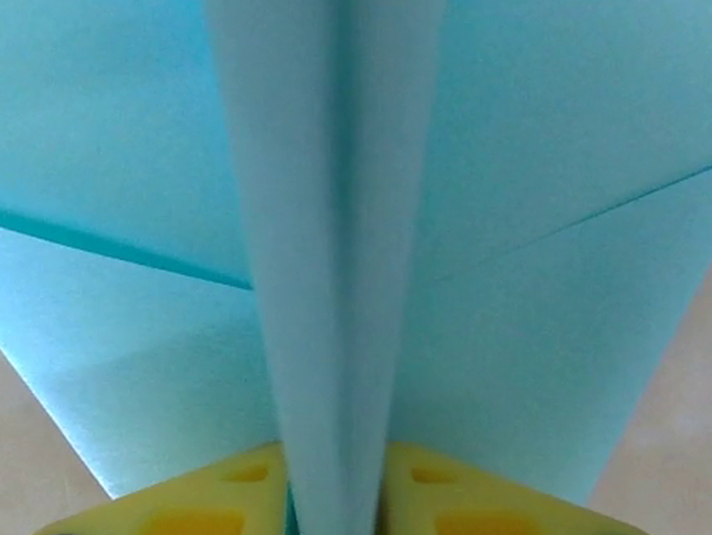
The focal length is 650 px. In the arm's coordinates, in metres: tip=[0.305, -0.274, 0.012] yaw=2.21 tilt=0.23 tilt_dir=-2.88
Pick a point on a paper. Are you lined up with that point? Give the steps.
Paper: pixel (120, 33)
Spot straight below the gripper: (340, 472)
Offset right in the picture: about -0.026 m
Offset up in the picture: about 0.060 m
Picture right, in the arm's axes = (cos(yaw), sin(yaw)) = (cos(2.21), sin(2.21)) = (-0.597, 0.803)
Picture up, in the arm's axes = (-sin(yaw), cos(yaw)) = (-0.803, -0.597)
Move = offset right * picture right + offset up * picture up = -0.026 * (-0.597, 0.803) + 0.060 * (-0.803, -0.597) = (-0.033, -0.057) m
New position = tip + move = (0.305, -0.274) + (-0.033, -0.057) = (0.272, -0.331) m
Length of the move = sqrt((-0.033)^2 + (-0.057)^2) = 0.066 m
Lined up (within 0.02 m)? 0.066 >= 0.02, so no
